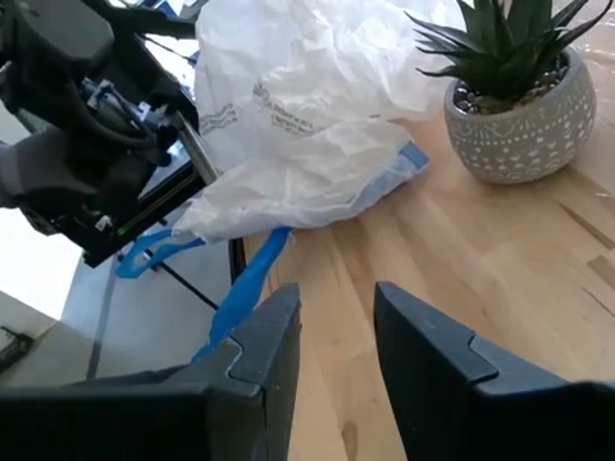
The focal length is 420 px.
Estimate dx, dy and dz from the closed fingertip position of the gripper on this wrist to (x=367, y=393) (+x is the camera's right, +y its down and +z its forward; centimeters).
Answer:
(2.9, 8.7, 15.9)

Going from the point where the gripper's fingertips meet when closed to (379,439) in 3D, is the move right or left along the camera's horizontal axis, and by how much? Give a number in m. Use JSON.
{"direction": "right", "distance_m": 0.034}

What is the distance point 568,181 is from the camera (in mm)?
283

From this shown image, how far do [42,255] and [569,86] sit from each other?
293.4cm

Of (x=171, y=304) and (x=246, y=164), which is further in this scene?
(x=171, y=304)

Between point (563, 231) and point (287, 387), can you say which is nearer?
point (287, 387)

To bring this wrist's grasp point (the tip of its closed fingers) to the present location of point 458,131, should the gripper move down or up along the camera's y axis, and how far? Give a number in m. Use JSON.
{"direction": "up", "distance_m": 0.088}

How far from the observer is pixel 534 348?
230mm

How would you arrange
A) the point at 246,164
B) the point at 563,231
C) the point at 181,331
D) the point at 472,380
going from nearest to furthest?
the point at 472,380
the point at 563,231
the point at 246,164
the point at 181,331

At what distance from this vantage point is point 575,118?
0.829 ft

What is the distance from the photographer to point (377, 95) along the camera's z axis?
1.121ft

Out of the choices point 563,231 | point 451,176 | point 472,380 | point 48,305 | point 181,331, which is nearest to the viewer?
point 472,380

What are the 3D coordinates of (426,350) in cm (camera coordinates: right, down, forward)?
(2.1, 2.1, 7.2)

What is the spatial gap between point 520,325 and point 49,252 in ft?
9.649

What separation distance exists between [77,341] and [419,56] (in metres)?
2.319

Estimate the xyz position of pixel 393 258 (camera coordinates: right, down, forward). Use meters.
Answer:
(0.068, 0.022, 0.329)

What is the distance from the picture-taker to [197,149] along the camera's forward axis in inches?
20.53

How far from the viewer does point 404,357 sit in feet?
0.270

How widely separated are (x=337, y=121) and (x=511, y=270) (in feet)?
0.597

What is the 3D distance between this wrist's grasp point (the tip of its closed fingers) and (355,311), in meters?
0.213

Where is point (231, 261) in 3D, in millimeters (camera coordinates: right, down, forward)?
(-82, 34, 446)

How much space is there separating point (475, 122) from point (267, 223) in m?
0.188

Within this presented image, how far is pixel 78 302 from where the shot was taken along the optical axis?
2.422 metres

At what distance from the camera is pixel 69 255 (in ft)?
8.928

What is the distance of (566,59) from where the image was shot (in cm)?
25.9

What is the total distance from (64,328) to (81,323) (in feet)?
0.520

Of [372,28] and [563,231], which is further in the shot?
[372,28]
